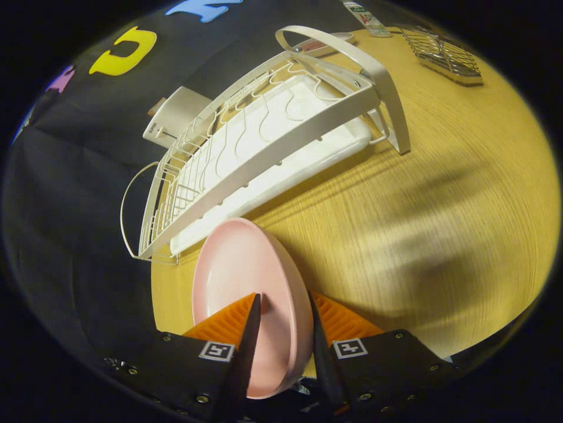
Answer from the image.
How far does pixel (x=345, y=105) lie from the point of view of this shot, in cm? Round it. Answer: 9cm.
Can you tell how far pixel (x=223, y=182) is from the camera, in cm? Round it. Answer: 14cm.
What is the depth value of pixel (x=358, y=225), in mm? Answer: 135mm.
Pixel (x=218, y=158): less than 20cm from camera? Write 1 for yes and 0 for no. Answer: 0
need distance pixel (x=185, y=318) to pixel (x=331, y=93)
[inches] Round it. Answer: 17in.
